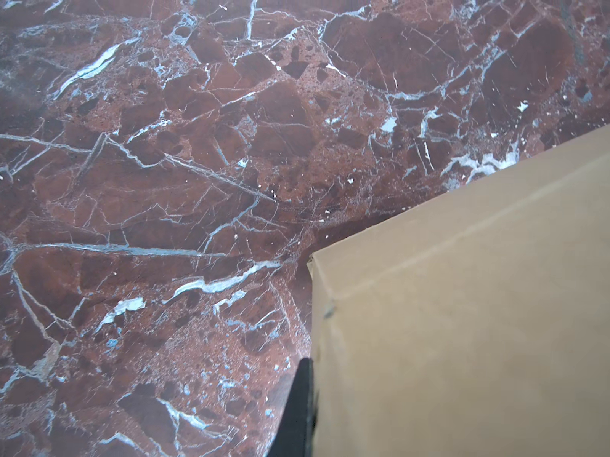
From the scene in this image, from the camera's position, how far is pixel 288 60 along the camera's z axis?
12.45 inches

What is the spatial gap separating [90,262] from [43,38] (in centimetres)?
28.7

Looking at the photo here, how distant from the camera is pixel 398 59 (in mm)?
307

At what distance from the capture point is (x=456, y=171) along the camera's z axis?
27.9cm

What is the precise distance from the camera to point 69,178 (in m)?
0.308

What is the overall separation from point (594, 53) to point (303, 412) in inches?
18.97

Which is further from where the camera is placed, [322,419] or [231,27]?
[231,27]

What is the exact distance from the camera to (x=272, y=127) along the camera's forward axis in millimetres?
302

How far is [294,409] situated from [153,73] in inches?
15.20

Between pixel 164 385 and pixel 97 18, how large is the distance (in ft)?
1.403

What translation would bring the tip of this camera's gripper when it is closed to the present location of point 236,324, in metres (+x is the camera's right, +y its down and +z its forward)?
(-0.073, 0.041, 0.173)

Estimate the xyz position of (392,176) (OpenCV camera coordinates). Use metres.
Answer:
(0.098, -0.054, 0.283)

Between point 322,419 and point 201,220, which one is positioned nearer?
point 322,419

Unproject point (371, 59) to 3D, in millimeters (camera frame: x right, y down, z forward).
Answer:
(82, -193, 309)

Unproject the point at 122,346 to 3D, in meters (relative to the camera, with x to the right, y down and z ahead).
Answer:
(-0.184, 0.112, 0.271)

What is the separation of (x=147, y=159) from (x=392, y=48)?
1.044 feet

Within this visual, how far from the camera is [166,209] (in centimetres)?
29.4

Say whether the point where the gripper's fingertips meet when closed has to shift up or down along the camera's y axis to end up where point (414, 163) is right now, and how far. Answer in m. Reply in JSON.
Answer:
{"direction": "up", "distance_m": 0.119}

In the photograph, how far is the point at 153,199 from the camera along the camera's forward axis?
0.296 metres

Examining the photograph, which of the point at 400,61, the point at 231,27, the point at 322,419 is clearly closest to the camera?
the point at 322,419

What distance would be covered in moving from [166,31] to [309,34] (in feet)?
0.596

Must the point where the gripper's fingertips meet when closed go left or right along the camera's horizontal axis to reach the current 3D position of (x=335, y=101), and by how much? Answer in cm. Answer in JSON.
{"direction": "right", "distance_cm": 3.3}

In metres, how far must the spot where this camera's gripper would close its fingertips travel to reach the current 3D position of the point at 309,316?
0.172

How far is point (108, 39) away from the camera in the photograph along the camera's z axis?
338 millimetres

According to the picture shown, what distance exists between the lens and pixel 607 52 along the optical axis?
0.956 ft

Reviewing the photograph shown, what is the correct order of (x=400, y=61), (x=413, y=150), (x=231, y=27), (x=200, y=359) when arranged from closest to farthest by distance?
1. (x=200, y=359)
2. (x=413, y=150)
3. (x=400, y=61)
4. (x=231, y=27)

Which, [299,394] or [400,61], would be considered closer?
[299,394]
